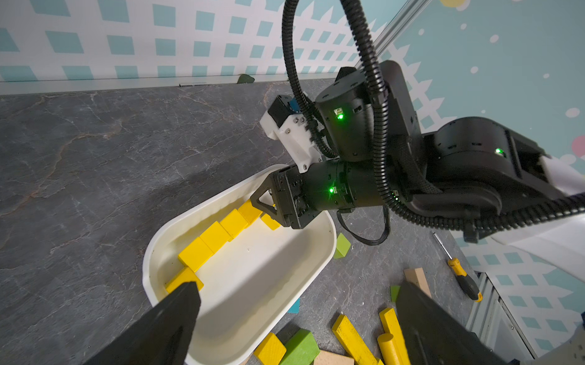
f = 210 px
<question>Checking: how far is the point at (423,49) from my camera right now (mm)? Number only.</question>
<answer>578</answer>
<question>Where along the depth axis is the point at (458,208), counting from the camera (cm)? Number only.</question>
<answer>15.3</answer>
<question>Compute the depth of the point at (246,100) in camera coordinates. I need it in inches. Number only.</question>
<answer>17.2</answer>
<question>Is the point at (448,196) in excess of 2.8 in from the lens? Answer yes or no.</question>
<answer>yes</answer>
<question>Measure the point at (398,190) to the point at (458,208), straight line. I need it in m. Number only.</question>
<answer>0.041</answer>
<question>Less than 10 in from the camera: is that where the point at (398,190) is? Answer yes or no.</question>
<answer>yes</answer>
